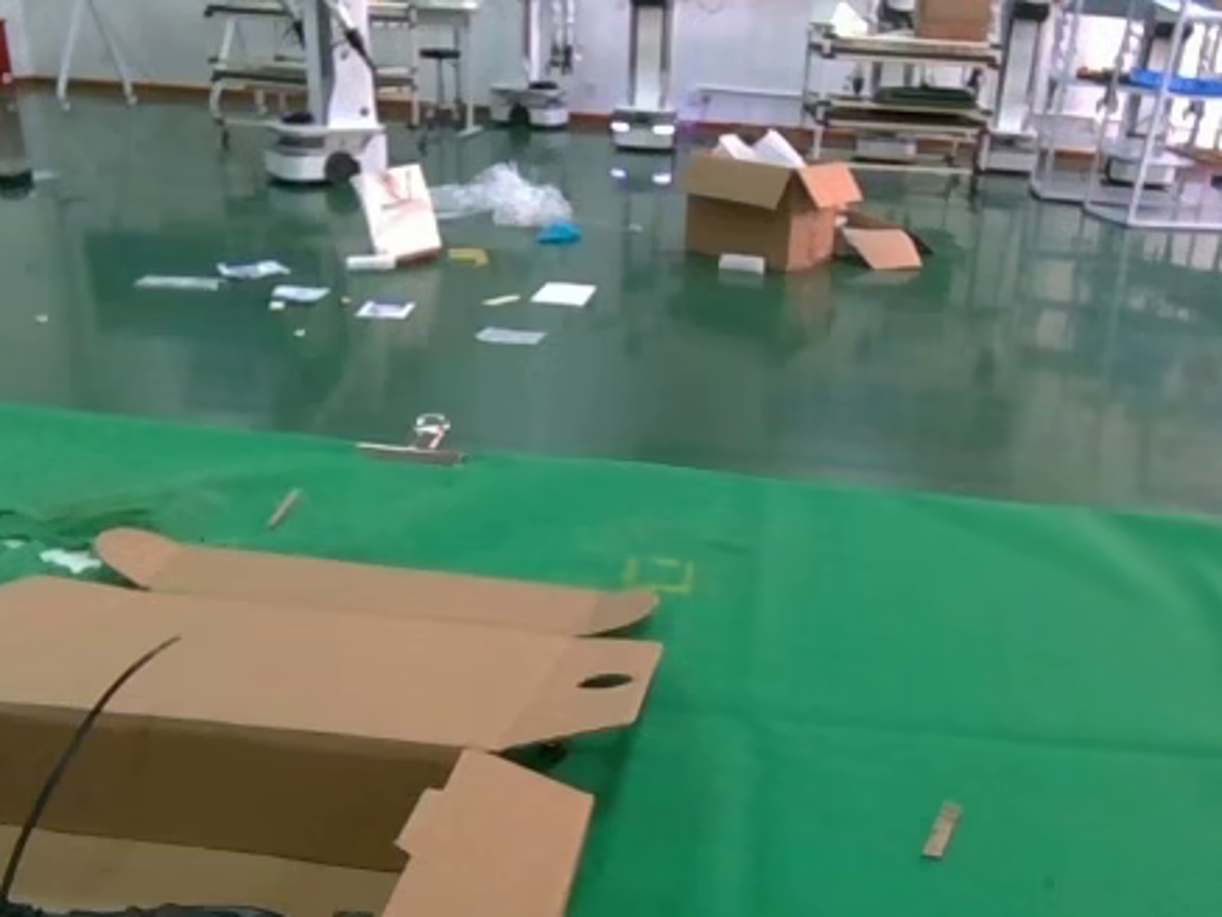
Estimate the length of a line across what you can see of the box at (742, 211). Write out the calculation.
Physical size ≈ 56.1 cm
Edges: (689, 206), (836, 220)
Size in pixels = √((836 − 689)² + (220 − 206)²) = 148 px
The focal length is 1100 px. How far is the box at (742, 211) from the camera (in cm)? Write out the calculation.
Depth = focal length × physical size / size in pixels = 1100 × 56.1 / 148 = 417.0 cm
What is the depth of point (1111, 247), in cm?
451.4
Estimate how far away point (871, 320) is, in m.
3.60
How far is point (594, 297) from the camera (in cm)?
363.0
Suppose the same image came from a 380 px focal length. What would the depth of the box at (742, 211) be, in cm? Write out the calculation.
Depth = focal length × physical size / size in pixels = 380 × 56.1 / 148 = 144.0 cm
